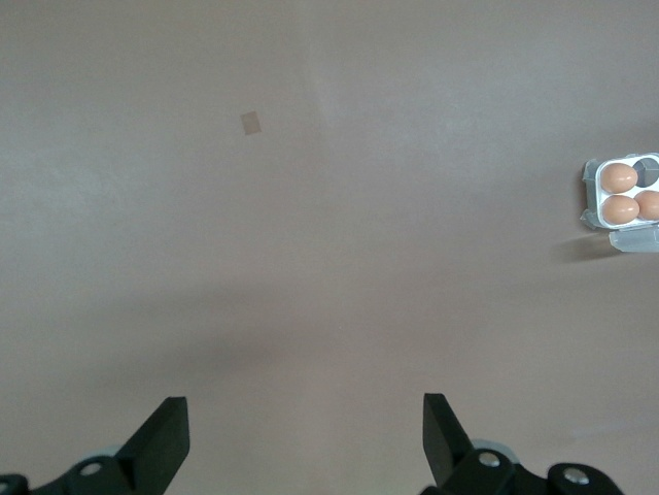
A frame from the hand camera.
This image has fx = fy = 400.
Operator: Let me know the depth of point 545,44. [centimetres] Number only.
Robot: 56.0
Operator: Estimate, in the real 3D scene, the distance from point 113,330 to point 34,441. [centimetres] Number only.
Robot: 22.9
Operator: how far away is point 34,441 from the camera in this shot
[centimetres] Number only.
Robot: 62.8
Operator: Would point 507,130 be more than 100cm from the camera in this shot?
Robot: Nope.
